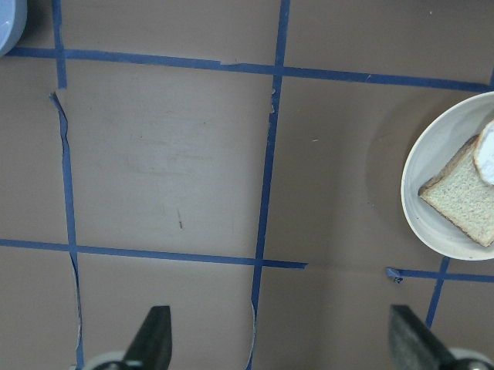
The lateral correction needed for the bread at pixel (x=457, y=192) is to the right.
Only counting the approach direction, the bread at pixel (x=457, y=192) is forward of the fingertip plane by 10.2in.
